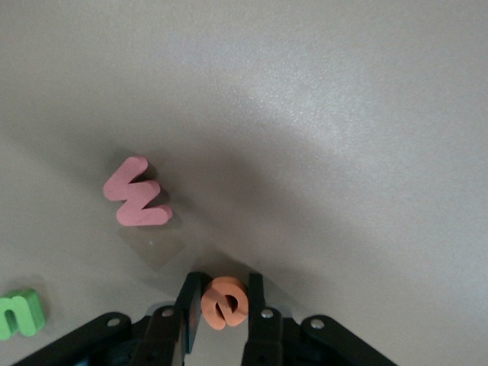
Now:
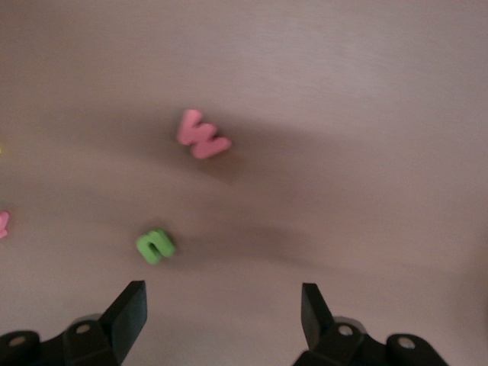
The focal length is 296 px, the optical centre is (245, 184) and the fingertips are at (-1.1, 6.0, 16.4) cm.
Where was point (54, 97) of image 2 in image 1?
out of view
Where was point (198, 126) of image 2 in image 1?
[136, 183]
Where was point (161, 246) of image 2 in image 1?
[24, 318]
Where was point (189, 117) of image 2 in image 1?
[128, 166]
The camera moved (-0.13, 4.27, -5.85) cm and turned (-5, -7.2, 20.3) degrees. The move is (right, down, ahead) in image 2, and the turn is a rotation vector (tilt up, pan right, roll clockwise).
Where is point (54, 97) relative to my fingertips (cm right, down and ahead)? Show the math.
Match in image 1: out of view, so can't triangulate
Estimated depth ≈ 21.7 cm
Right of the camera ≈ -14.2 cm
Down from the camera ≈ -6.4 cm
Offset = (right, down, depth) − fingertips = (-14.2, -6.4, 21.7) − (-1.1, 6.0, 16.4) = (-13.1, -12.4, 5.3) cm
Between the fingers? no
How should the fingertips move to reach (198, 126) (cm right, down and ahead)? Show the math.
Match in image 1: (136, 183)
Lens distortion: small
Corrected for the turn = (136, 183) rotated by (5, 7.2, -20.3) degrees = (178, 188)
Parallax in y = 188 − 126 = 62 px
Pixels from centre = 188 − 184 = 4 px
Depth = (focal length × move down − pixels from centre × move ahead) ÷ parallax = (296 × 4.27 − 4 × (-5.85)) ÷ 62 = (1263.92 − (-23.4)) ÷ 62 = 1287.32 ÷ 62 = 20.8 cm
Right of the camera = (x − centre x) × depth ÷ focal length = (198 − 245) × 20.8 ÷ 296 = -3.3 cm
Down from the camera = (y − centre y) × depth ÷ focal length = (126 − 184) × 20.8 ÷ 296 = -4.1 cm
Offset = (right, down, depth) − fingertips = (-3.3, -4.1, 20.8) − (-1.1, 6.0, 16.4) = (-2.2, -10.1, 4.4) cm
Between the fingers? no
